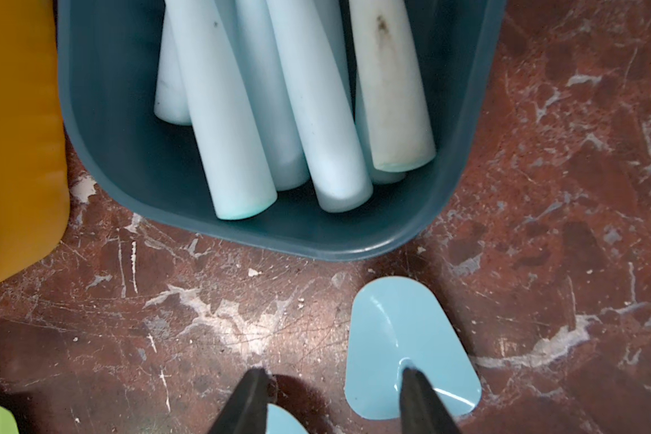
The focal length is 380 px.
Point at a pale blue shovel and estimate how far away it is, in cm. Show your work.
Location: (401, 329)
Edges: (348, 349), (461, 344)
Size in pixels = sqrt((461 - 348)^2 + (349 - 344)^2) = 113 px
Actual size ≈ 6.1 cm
Depth = focal length * actual size / size in pixels = 380 * 6.1 / 113 = 20.5 cm
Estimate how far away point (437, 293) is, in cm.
21.2
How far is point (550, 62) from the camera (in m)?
0.18
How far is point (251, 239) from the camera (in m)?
0.15
